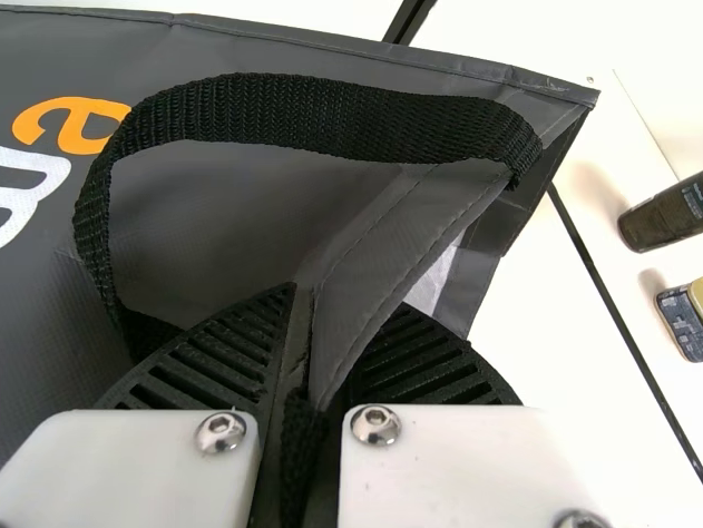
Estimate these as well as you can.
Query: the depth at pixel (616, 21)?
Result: The camera is 60.3 cm from pixel (616, 21).
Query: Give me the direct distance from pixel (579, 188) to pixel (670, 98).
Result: About 27.6 cm, straight-line.
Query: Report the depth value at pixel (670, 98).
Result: Close to 68.8 cm.
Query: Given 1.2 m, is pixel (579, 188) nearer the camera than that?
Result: Yes
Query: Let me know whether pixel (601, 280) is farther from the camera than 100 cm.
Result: No
